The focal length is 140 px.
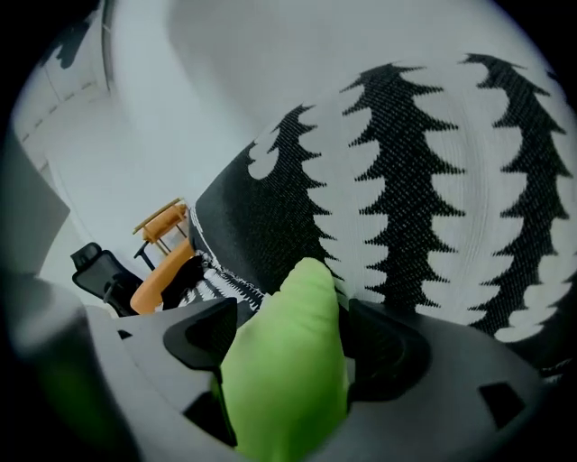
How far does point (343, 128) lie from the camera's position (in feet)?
0.198

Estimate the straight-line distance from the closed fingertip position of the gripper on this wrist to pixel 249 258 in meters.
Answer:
0.139

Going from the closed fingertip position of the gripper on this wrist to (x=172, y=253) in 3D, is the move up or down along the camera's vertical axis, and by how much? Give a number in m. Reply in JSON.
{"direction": "down", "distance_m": 0.063}

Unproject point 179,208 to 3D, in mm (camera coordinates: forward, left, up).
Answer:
(795, 788, 169)

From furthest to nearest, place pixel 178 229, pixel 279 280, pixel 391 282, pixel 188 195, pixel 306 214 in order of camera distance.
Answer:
pixel 178 229, pixel 188 195, pixel 279 280, pixel 306 214, pixel 391 282

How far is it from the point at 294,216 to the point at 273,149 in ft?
0.187

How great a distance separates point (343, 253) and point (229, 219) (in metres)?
0.192

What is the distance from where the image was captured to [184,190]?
1.968 ft

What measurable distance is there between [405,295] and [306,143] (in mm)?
116

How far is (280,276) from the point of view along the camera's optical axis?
6.85 inches

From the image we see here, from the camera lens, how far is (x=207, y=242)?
475 mm

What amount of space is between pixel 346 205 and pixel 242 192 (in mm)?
125

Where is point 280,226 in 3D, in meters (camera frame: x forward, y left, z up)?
(0.125, 0.011, 0.006)

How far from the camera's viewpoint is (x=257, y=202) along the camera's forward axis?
5.42 inches

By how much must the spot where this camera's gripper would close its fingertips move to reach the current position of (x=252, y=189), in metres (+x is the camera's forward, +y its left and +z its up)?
(0.029, 0.034, 0.098)

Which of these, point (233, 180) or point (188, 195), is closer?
point (233, 180)

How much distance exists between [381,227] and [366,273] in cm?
3.3

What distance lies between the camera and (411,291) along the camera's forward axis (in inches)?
2.49

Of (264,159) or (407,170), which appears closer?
(407,170)

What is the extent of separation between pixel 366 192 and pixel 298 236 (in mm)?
64

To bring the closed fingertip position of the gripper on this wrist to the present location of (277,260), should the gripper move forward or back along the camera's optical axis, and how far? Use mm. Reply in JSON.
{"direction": "forward", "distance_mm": 52}

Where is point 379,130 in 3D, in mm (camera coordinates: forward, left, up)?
(49, -41, 49)

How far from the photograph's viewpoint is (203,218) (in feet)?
1.209

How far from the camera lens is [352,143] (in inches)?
2.34

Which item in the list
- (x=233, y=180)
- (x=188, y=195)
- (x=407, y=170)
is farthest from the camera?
(x=188, y=195)

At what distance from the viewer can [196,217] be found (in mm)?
452

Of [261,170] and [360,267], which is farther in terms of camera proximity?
[261,170]
